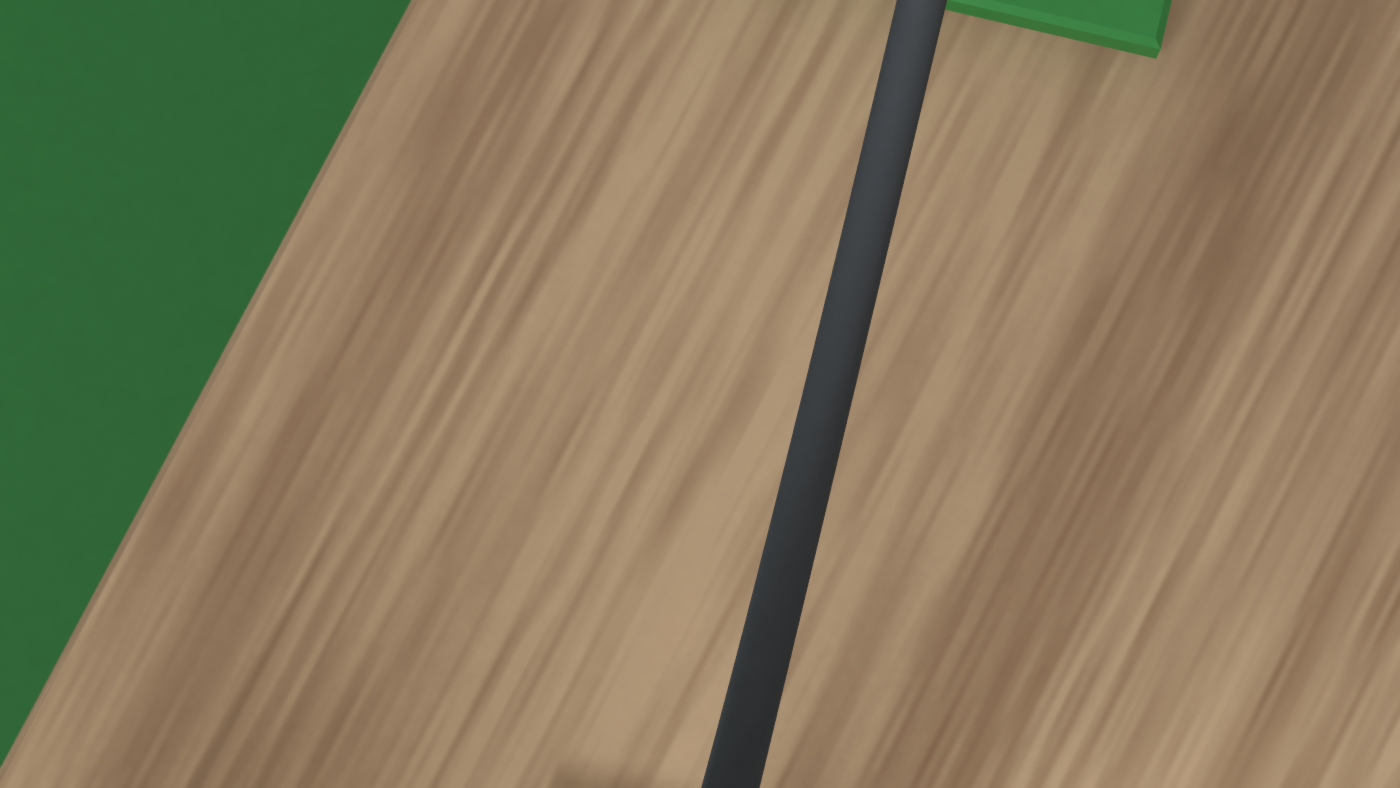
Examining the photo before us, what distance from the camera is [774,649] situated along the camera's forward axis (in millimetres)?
844

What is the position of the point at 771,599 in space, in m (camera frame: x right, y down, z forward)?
(0.014, 0.041, 0.858)

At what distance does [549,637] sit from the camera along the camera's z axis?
3.564ft

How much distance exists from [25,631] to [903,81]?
116.0cm

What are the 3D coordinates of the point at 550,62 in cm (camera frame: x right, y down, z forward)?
(-3.8, -8.5, 110.7)

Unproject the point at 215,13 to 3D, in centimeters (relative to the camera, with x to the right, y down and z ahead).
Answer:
(-23.1, -18.1, 205.6)

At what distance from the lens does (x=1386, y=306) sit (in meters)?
1.098

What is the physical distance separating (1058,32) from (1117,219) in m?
0.050

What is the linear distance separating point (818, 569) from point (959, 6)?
0.148m

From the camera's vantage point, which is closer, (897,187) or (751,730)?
(751,730)

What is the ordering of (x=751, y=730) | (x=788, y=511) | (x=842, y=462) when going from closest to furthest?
1. (x=751, y=730)
2. (x=788, y=511)
3. (x=842, y=462)

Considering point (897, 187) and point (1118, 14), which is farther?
point (1118, 14)

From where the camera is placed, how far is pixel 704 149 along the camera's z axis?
110.4cm

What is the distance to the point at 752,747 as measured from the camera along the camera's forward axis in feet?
2.652

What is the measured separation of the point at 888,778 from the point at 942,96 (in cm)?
17.5

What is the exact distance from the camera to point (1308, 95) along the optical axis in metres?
1.105

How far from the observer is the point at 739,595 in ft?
3.568

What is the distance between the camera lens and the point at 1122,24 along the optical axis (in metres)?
1.093

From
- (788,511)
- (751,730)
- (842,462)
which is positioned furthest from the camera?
(842,462)

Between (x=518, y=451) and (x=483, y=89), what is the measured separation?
94 millimetres

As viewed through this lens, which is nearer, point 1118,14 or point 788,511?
point 788,511

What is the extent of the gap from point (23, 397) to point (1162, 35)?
103.6 centimetres

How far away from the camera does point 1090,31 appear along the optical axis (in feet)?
3.590
